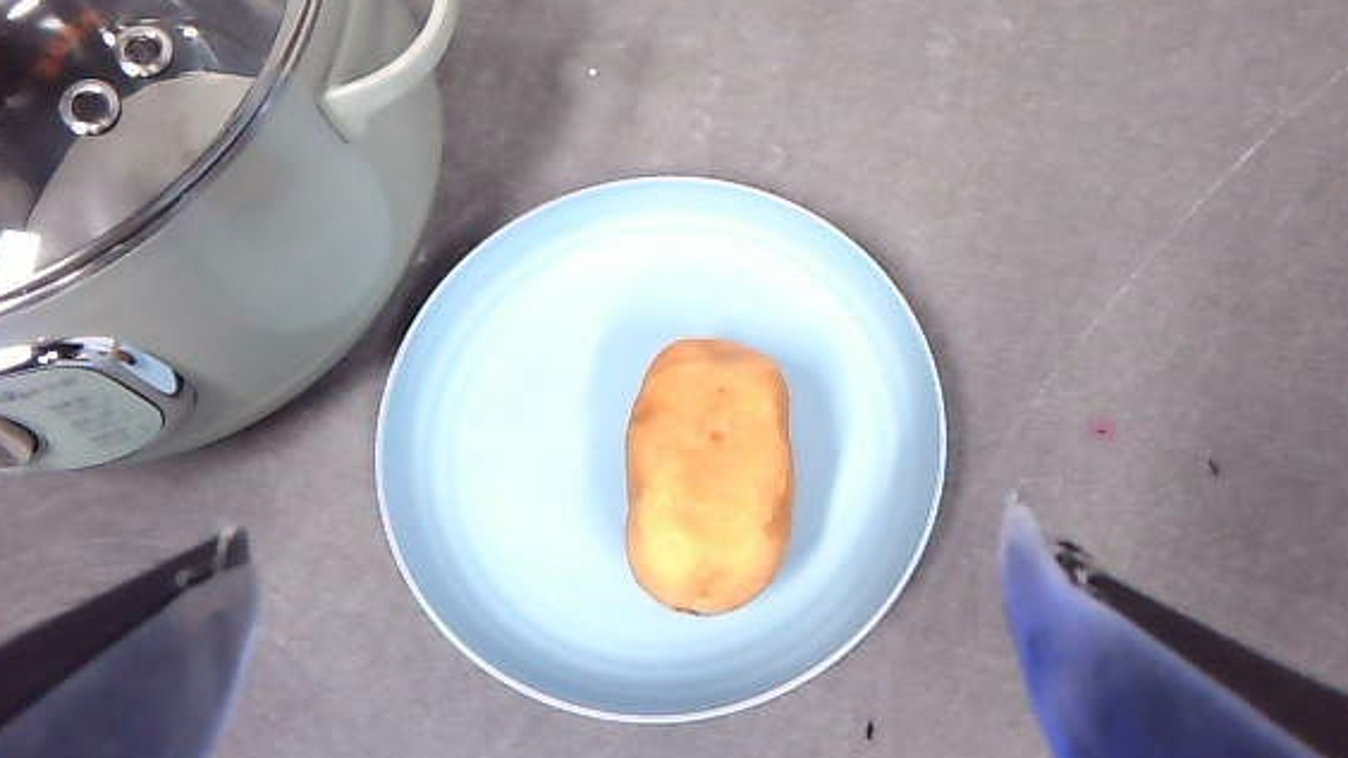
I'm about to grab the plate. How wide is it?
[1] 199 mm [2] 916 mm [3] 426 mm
1
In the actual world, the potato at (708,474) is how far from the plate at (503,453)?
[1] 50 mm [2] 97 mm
2
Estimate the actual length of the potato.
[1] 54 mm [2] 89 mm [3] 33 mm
2
